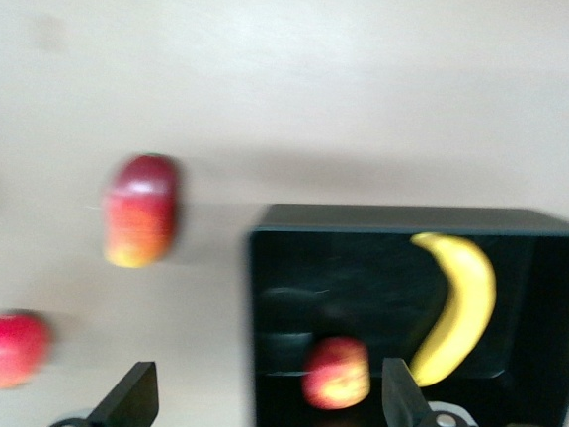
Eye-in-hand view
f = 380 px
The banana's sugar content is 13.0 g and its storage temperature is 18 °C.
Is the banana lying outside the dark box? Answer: No, it's inside the box.
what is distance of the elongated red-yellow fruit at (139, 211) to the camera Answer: Approx. 14.2 inches.
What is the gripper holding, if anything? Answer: The gripper's jaws are spread apart and it doesn't appear to be holding anything.
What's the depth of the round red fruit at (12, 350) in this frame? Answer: Approx. 16.1 inches.
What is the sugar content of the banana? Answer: 13.0 g
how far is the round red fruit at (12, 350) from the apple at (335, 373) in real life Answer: Approx. 13.6 inches.
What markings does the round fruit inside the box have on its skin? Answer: Its red skin has mottled yellow patches.
